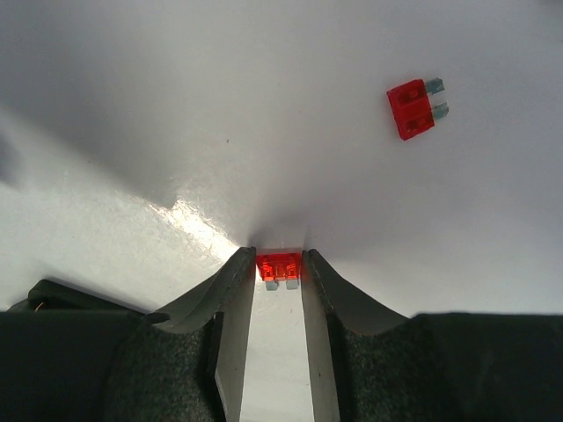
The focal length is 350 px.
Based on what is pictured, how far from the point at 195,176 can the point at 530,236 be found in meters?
0.143

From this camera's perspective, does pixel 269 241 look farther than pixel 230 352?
Yes

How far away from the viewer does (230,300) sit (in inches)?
3.40

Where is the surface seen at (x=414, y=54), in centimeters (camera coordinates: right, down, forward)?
(4.4, -5.4, 11.7)

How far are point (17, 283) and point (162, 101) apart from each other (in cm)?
12.2

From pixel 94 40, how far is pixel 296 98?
0.072 meters

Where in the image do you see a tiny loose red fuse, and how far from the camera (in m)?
[279,265], 0.152 m

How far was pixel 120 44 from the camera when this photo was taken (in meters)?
0.118

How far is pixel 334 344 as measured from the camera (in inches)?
2.35

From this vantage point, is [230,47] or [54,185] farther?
[54,185]

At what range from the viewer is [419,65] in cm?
11.8

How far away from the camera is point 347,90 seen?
0.122 metres

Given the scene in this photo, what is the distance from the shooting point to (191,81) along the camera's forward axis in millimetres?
123

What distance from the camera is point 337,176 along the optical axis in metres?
0.137

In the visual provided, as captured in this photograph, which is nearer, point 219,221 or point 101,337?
point 101,337

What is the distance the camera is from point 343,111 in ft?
0.413

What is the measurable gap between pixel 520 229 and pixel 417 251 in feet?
0.142

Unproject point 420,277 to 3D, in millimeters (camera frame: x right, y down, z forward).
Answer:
(62, 29, 157)
